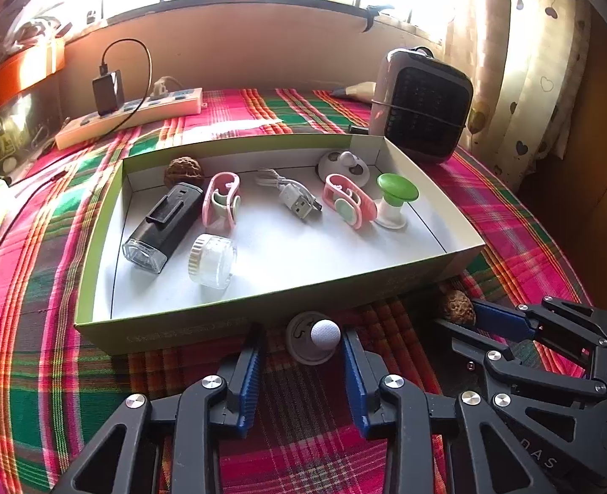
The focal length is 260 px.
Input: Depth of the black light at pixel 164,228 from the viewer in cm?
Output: 13.9 centimeters from the camera.
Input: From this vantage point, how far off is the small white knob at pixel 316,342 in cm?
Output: Its depth is about 9.9 centimeters.
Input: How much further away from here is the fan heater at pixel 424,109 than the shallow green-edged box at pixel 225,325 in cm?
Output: Estimated 12.9 centimeters.
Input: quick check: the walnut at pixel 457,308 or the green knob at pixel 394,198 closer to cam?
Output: Looks like the walnut.
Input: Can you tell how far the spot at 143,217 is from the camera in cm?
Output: I'd estimate 16.9 centimeters.
